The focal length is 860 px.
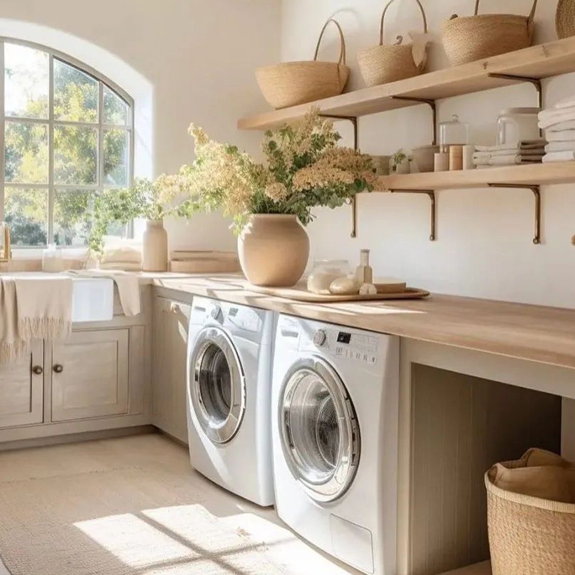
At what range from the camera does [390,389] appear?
2589mm

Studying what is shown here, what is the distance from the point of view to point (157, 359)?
4364mm

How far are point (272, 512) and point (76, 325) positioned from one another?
1.50 m

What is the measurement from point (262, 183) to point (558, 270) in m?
1.26

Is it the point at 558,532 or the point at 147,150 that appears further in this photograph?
the point at 147,150

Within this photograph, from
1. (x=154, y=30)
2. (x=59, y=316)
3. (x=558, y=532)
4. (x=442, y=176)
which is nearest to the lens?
(x=558, y=532)

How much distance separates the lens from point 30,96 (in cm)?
474

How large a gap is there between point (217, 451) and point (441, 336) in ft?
4.82

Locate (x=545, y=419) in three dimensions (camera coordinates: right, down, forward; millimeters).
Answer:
(890, 454, 2956)

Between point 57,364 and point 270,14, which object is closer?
point 57,364

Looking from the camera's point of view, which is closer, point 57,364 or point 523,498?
point 523,498

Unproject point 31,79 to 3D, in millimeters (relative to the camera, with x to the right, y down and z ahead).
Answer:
(-1407, -1146, 4743)

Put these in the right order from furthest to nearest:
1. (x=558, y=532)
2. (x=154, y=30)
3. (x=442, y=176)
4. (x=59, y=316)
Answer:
(x=154, y=30) → (x=59, y=316) → (x=442, y=176) → (x=558, y=532)

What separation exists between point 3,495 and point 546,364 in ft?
7.62

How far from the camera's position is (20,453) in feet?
13.6

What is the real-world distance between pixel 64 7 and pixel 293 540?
3047mm

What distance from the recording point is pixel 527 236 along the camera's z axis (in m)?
3.31

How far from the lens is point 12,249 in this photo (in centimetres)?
466

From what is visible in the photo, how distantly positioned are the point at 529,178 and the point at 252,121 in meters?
2.22

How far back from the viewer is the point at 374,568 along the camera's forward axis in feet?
8.71

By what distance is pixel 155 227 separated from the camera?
15.3ft

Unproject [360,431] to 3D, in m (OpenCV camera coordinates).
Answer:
(0.23, 0.45, 2.68)

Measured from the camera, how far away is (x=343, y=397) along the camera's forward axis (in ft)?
9.02
